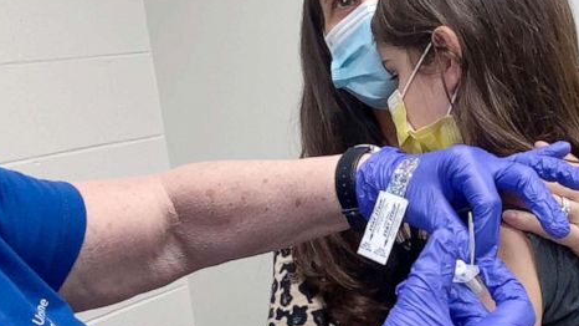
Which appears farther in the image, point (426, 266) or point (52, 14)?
point (52, 14)

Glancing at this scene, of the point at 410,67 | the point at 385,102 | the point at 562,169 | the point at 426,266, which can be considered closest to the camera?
the point at 426,266

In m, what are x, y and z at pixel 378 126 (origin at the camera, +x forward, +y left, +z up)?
(1.60, -0.20, 0.08)

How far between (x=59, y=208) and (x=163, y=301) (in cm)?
164

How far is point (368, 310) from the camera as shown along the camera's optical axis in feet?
4.44

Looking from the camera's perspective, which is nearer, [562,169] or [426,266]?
[426,266]

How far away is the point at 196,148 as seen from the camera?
2464 millimetres

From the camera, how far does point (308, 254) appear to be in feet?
4.68

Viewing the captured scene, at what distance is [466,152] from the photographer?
0.95 meters

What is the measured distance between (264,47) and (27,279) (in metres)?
1.44

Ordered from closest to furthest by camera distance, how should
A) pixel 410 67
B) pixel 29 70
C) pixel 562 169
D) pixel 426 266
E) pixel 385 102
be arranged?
pixel 426 266 → pixel 562 169 → pixel 410 67 → pixel 385 102 → pixel 29 70

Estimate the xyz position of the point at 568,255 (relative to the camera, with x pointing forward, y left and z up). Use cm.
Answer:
(101, -41, -14)

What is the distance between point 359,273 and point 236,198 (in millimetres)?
434

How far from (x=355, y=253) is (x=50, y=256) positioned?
654mm

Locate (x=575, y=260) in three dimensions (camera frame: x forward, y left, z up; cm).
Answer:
(101, -43, -14)

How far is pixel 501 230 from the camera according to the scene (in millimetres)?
985

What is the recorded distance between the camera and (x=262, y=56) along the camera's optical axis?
86.3 inches

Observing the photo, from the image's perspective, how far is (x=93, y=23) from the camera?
234 cm

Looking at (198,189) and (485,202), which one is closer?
(485,202)

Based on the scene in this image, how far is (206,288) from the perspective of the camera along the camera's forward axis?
2.54 metres

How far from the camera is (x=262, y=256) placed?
7.58 feet

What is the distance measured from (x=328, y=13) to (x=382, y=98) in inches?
8.9

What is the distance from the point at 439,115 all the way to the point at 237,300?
57.1 inches
